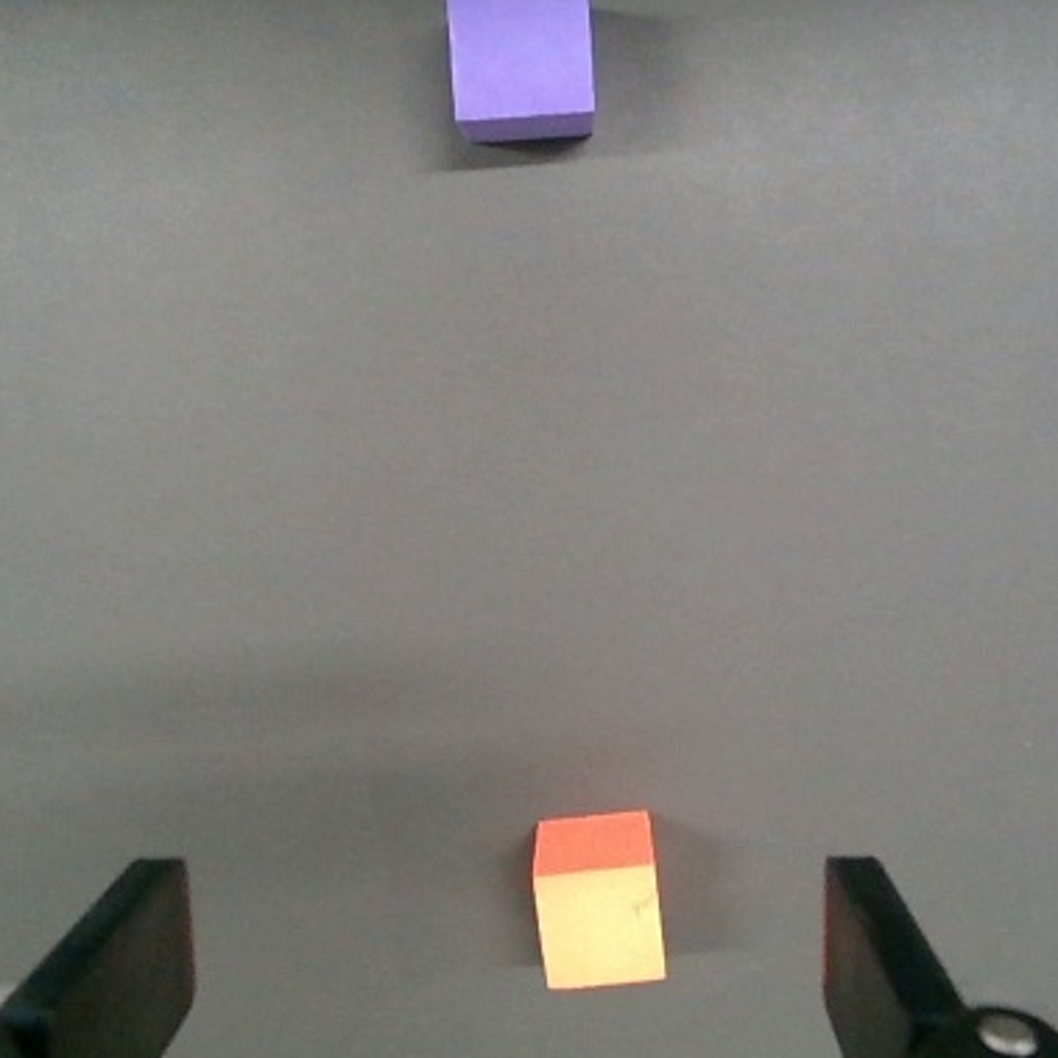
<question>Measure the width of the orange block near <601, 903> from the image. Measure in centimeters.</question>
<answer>about 6.3 centimeters</answer>
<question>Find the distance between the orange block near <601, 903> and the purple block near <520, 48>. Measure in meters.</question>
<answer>about 0.400 meters</answer>
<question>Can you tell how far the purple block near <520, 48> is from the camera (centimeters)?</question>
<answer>about 46.7 centimeters</answer>
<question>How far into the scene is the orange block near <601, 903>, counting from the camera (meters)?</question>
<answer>about 0.531 meters</answer>
